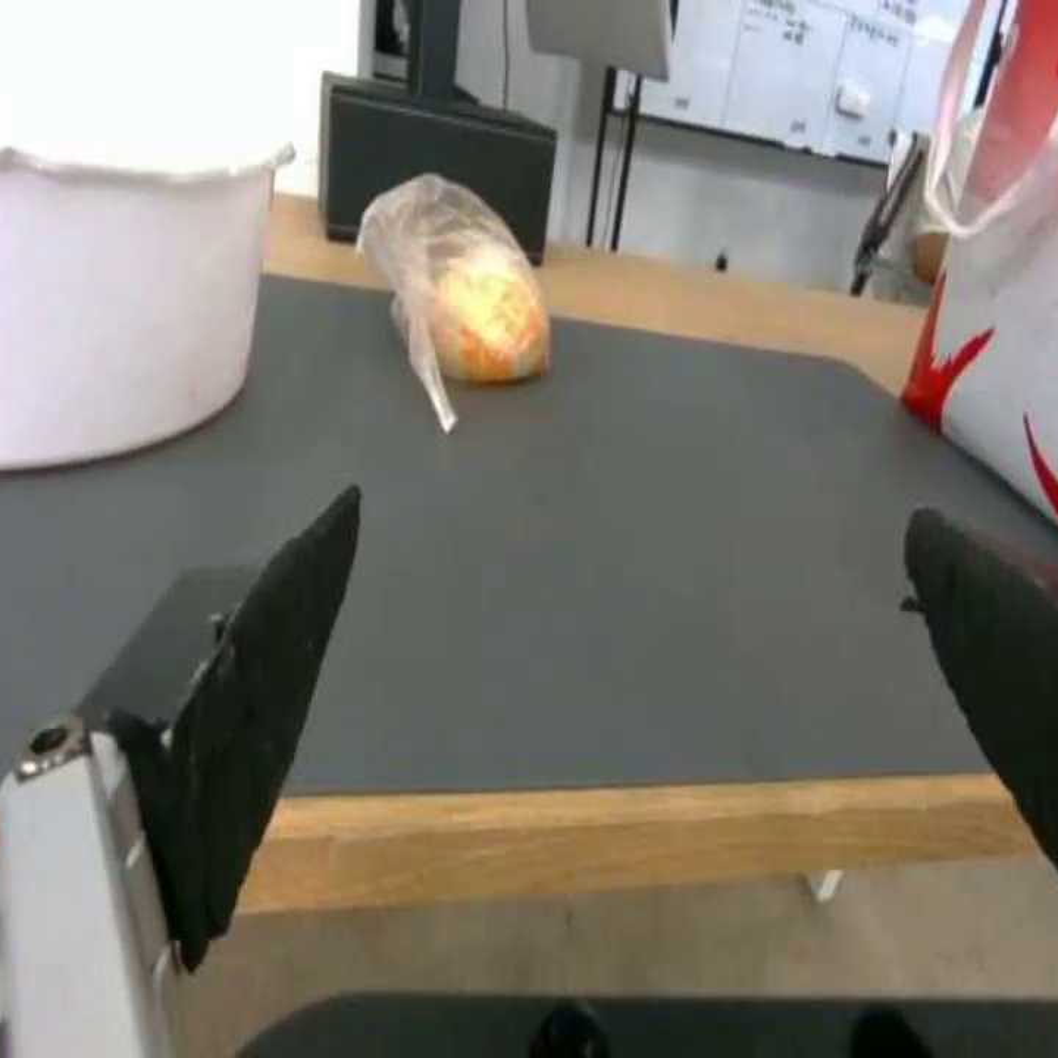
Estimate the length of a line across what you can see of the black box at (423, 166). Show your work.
True size: about 20.5 cm
Edge pixels: (320, 155), (551, 181)
Apparent size = sqrt((551 - 320)^2 + (181 - 155)^2) = 232 px
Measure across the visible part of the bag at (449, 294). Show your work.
True size: about 8.0 cm
Edge pixels: (397, 321), (525, 257)
Apparent size = sqrt((525 - 397)^2 + (321 - 257)^2) = 143 px
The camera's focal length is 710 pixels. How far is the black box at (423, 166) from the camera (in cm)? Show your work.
Depth = focal length * true size / apparent size = 710 * 20.5 / 232 = 62.7 cm
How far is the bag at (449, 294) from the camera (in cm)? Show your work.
Depth = focal length * true size / apparent size = 710 * 8.0 / 143 = 39.7 cm
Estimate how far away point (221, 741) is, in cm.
8.6
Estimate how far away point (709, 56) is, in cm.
266.8
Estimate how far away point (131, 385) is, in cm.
26.9
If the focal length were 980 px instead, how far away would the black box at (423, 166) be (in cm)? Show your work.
Depth = focal length * true size / apparent size = 980 * 20.5 / 232 = 86.6 cm
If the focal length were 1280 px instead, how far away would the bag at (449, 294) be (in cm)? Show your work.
Depth = focal length * true size / apparent size = 1280 * 8.0 / 143 = 71.6 cm
